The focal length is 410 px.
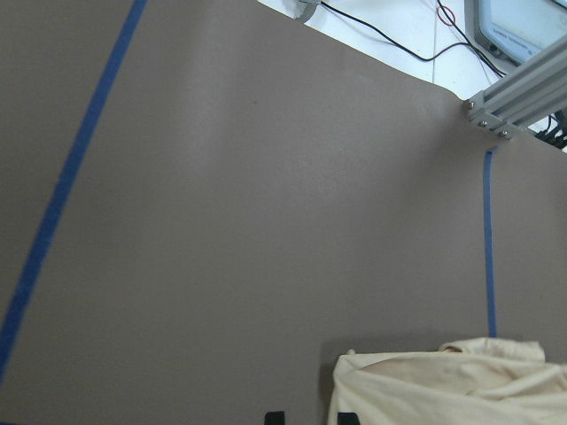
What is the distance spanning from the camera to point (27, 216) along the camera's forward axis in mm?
277

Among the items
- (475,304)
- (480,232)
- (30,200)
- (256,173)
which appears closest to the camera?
(30,200)

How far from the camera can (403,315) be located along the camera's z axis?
368 mm

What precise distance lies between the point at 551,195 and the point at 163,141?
46.1 centimetres

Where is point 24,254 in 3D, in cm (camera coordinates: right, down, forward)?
(-17.0, 2.6, 26.9)

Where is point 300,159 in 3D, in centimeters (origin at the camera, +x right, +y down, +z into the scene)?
(1.5, -5.1, 37.7)

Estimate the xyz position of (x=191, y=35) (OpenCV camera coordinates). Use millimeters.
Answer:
(-83, -162, 372)

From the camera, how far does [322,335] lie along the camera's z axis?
333mm

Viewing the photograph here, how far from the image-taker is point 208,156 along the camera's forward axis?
34.2cm

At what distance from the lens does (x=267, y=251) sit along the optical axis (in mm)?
336

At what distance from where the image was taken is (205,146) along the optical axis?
1.130ft

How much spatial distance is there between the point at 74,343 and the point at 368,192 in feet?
0.90

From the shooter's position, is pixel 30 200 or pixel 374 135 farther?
pixel 374 135

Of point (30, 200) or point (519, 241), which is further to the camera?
point (519, 241)

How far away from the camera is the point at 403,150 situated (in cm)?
43.1

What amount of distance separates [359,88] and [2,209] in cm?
33.7

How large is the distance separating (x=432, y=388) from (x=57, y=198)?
326 millimetres

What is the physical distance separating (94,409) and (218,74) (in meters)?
0.28

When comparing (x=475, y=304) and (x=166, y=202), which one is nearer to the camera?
(x=166, y=202)

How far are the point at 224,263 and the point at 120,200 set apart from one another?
0.09m

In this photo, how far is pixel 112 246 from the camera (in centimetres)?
29.2

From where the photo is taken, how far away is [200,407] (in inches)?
11.09

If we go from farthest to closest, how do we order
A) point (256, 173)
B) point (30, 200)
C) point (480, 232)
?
point (480, 232) > point (256, 173) > point (30, 200)
